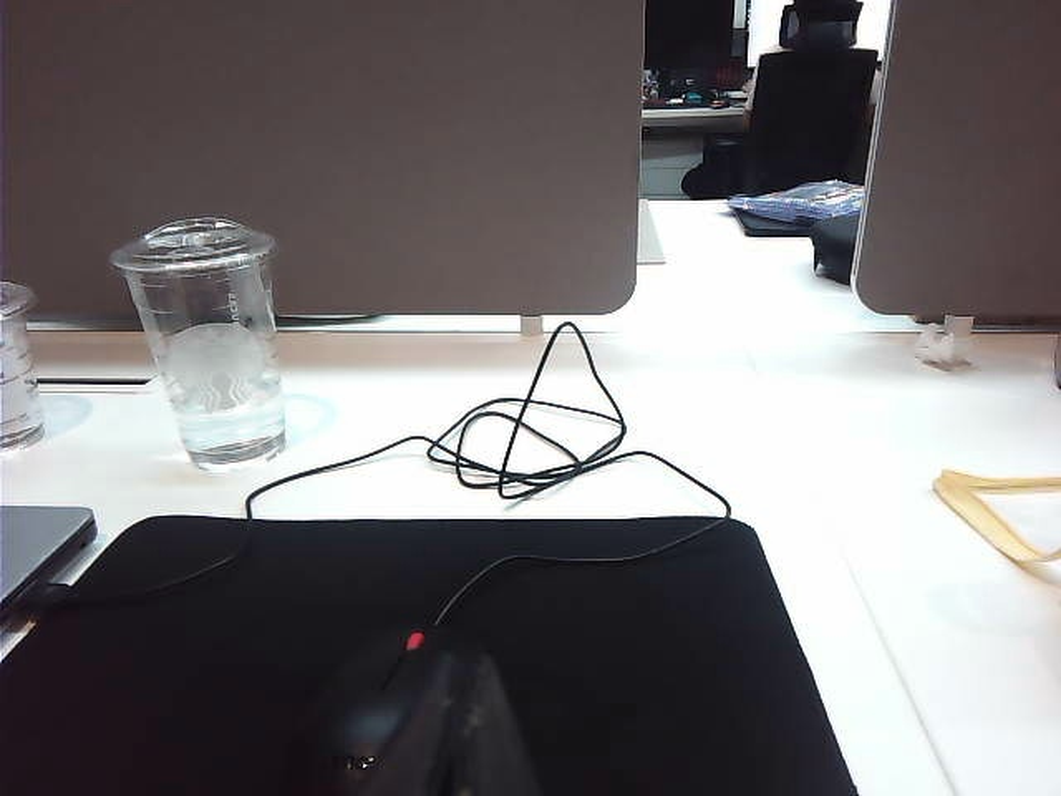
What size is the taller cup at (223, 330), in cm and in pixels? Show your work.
Physical size ≈ 16.5 cm
Edge pixels: (180, 220), (272, 455)
Size in pixels = √((272 - 180)² + (455 - 220)²) = 252 px
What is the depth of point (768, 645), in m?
0.340
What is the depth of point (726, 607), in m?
0.363
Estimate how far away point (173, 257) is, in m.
0.448
